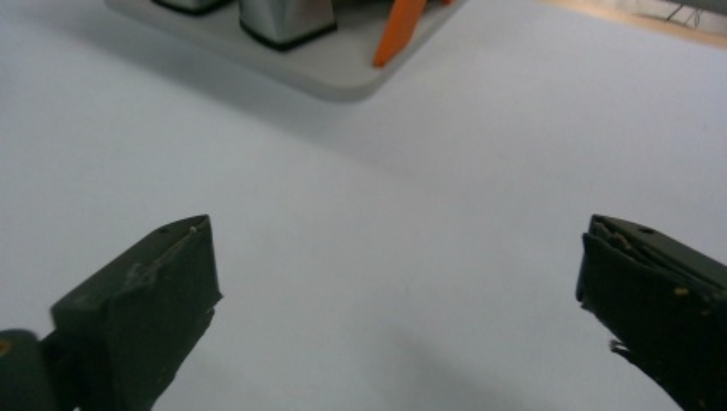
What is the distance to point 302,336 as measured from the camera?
139 millimetres

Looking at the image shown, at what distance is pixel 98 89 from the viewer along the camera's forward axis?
22.1cm

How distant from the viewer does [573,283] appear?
158 mm

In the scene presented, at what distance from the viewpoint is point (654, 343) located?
2.78 inches

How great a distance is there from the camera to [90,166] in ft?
0.605

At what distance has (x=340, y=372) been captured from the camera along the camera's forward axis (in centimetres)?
13.2

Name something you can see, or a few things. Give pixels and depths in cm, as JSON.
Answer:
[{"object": "orange post", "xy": [398, 23], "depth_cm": 21.7}]

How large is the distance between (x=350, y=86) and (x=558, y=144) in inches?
4.85

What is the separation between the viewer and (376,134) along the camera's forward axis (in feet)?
0.681

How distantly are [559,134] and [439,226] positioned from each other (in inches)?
4.12

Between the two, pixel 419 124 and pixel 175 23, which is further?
pixel 175 23

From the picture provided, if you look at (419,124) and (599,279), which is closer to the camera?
(599,279)

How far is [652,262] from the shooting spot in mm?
71

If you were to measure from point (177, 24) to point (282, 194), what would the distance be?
0.166m

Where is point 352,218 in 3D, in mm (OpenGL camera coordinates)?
(-4, -6, -173)

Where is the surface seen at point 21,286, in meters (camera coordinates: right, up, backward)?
(-0.134, -0.032, -0.145)

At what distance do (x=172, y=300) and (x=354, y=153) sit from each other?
0.140 m

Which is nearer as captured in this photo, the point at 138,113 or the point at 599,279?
the point at 599,279
